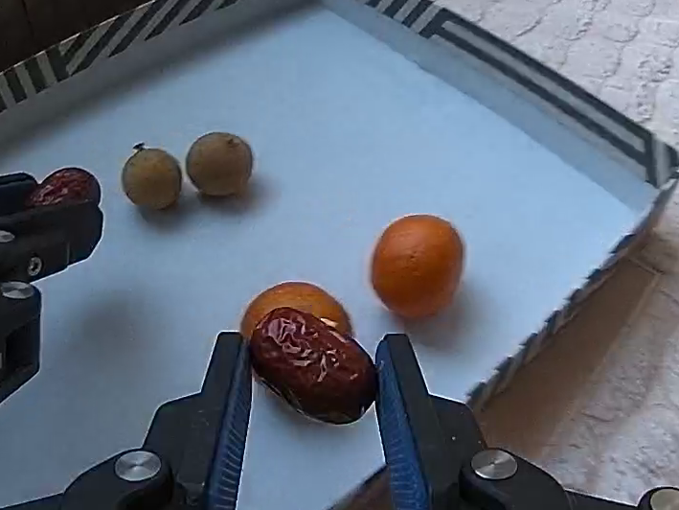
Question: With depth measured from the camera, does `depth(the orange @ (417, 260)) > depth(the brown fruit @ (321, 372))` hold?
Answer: Yes.

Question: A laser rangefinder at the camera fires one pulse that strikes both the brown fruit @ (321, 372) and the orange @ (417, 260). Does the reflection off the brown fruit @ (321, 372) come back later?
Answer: No.

